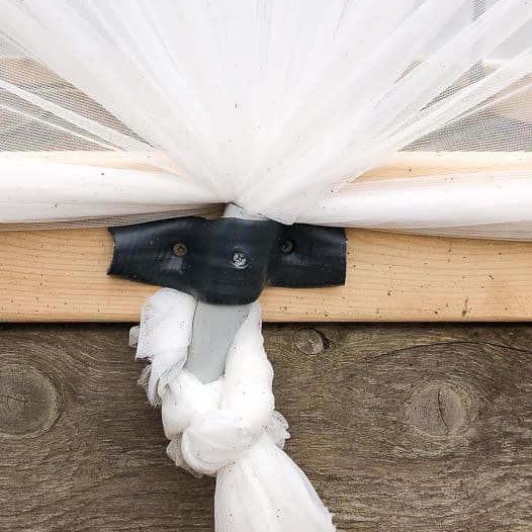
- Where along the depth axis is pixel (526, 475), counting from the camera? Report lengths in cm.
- Roughly 88 centimeters from the viewpoint.
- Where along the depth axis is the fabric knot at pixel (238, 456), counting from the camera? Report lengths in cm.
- Roughly 78 centimeters from the viewpoint.
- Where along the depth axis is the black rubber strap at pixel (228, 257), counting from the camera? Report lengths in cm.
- Roughly 78 centimeters from the viewpoint.
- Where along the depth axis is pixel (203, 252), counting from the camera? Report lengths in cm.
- Roughly 79 centimeters from the viewpoint.
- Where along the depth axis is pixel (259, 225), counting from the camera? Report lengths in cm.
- Roughly 78 centimeters from the viewpoint.
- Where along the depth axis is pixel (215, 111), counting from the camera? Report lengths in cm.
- Roughly 76 centimeters from the viewpoint.
